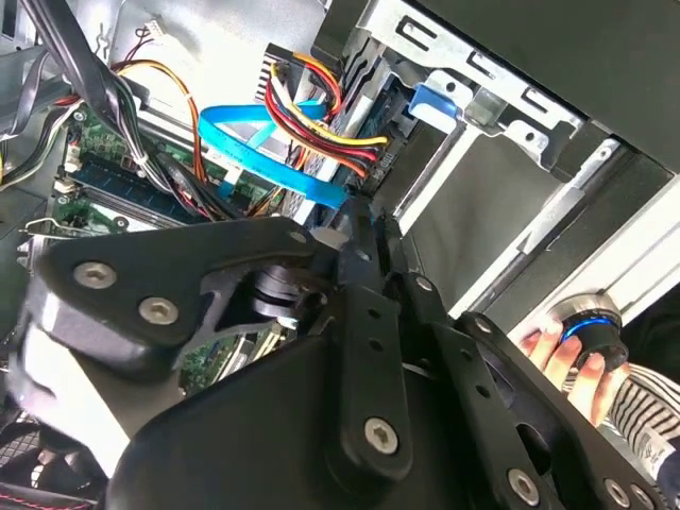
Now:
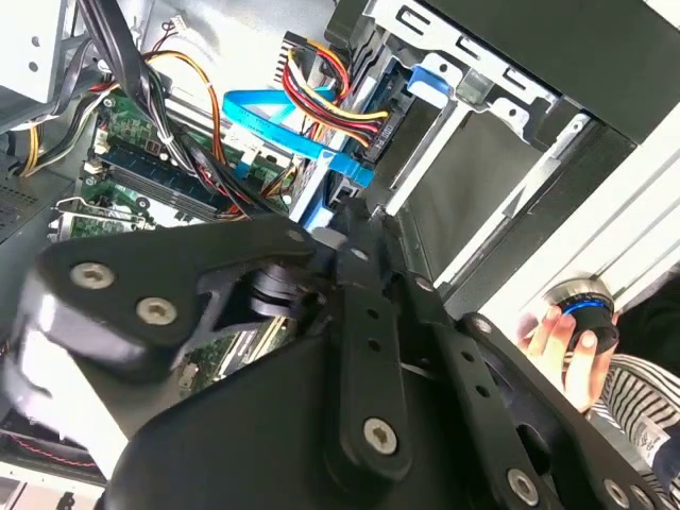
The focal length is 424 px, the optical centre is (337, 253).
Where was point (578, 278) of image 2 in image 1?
[585, 293]
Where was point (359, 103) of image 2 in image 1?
[353, 125]
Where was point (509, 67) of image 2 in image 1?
[529, 87]
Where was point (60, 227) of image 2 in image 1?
[30, 250]
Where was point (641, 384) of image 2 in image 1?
[644, 393]
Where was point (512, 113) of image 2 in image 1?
[529, 137]
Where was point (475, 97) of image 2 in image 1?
[486, 118]
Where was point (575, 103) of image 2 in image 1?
[604, 128]
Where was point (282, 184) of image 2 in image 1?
[270, 203]
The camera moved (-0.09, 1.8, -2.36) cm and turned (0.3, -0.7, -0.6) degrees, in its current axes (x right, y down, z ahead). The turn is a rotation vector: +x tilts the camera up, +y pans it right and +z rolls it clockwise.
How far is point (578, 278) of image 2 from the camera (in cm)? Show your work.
In image 1: (585, 293)
Lens distortion: small
Corrected for the turn = (585, 293) rotated by (-0.3, 0.7, 0.6) degrees = (592, 298)
Disparity in y = 298 - 278 = 20 px
Pixels from centre = 298 - 253 = 45 px
Depth = (focal length * move down - pixels from centre * move ahead) / disparity = (424 * 1.8 - 45 * (-2.36)) / 20 = (763.2 - (-106.2)) / 20 = 869.4 / 20 = 43.5 cm
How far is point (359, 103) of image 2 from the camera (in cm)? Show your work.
In image 1: (353, 125)
Lens distortion: small
Corrected for the turn = (353, 125) rotated by (-0.3, 0.7, 0.6) degrees = (359, 128)
Disparity in y = 128 - 103 = 25 px
Pixels from centre = 128 - 253 = -125 px
Depth = (focal length * move down - pixels from centre * move ahead) / disparity = (424 * 1.8 - (-125) * (-2.36)) / 25 = (763.2 - 295) / 25 = 468.2 / 25 = 18.7 cm
